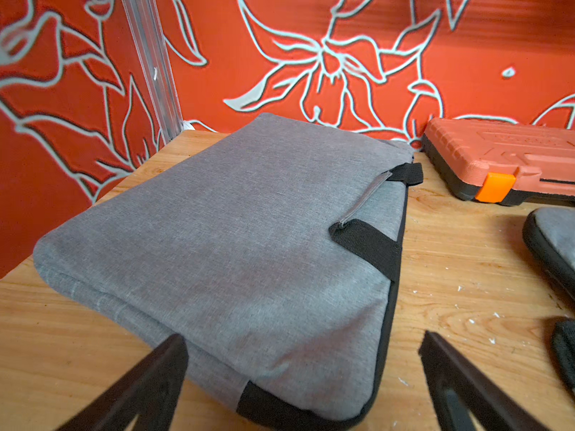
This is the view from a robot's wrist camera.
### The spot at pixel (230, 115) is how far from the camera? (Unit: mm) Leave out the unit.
512

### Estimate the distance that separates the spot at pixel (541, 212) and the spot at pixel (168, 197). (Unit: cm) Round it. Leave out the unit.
41

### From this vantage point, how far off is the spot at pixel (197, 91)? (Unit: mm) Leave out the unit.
495

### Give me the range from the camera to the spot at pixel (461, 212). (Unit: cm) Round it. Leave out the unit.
31

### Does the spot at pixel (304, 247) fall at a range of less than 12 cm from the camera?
no

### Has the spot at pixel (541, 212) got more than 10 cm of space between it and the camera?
yes

